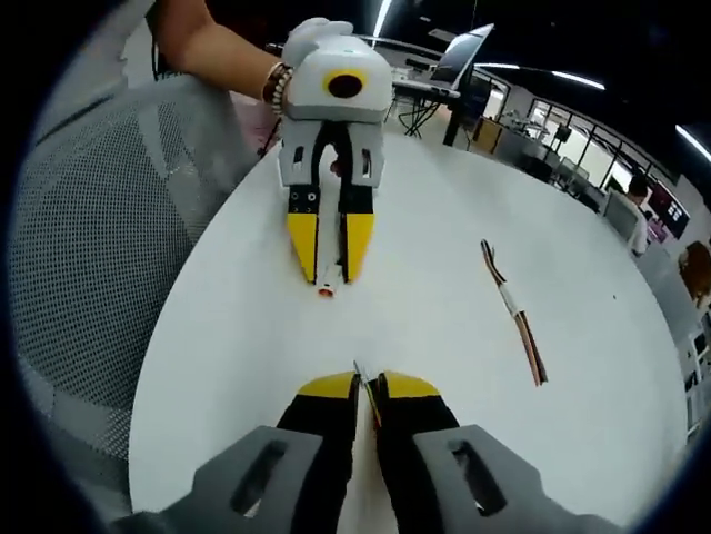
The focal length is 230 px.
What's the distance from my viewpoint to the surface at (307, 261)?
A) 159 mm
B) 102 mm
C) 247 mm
A) 159 mm
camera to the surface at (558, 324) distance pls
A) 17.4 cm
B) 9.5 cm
A) 17.4 cm
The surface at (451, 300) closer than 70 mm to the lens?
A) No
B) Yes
A) No
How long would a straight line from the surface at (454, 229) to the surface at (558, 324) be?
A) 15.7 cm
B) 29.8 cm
A) 15.7 cm
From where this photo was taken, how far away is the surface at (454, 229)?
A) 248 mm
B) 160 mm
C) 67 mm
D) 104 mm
A) 248 mm
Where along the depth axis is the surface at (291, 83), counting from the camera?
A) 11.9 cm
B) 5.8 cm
A) 11.9 cm
